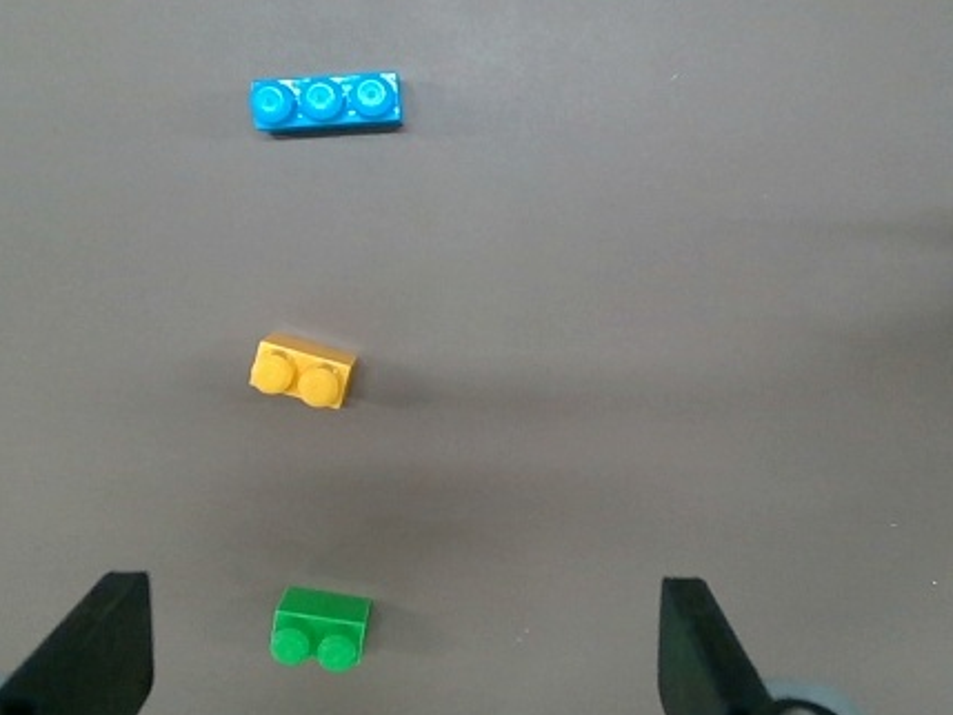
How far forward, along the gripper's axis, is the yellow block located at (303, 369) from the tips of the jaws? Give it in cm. 40.0 centimeters
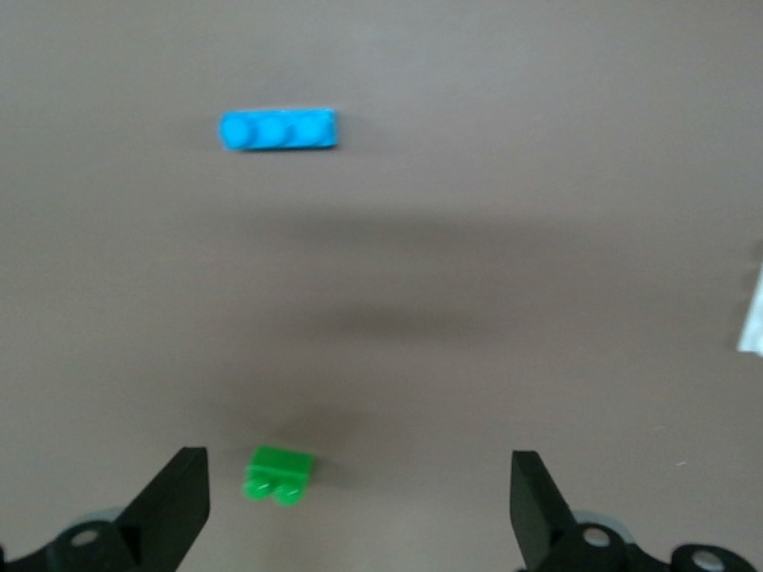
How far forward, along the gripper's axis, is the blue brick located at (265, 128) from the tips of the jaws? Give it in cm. 28.3 centimeters
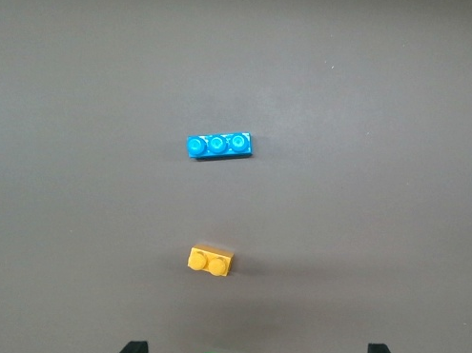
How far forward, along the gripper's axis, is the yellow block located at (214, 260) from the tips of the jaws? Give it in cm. 39.4 centimeters
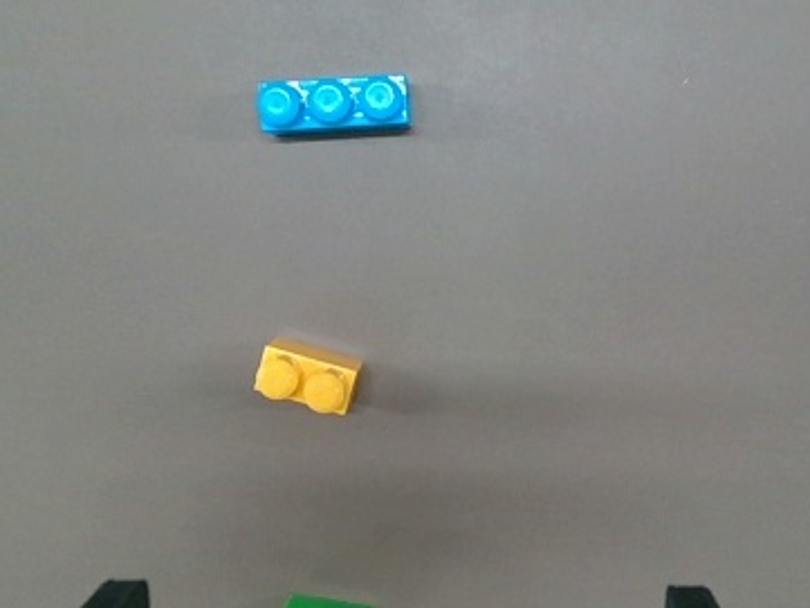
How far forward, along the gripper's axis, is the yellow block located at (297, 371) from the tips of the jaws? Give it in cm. 39.6 centimeters
